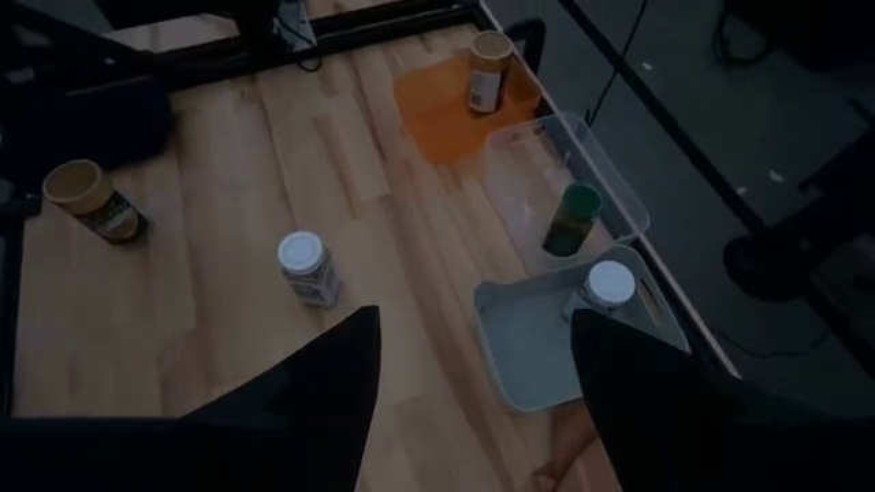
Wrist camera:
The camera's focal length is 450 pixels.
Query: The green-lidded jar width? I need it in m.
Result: 0.042 m
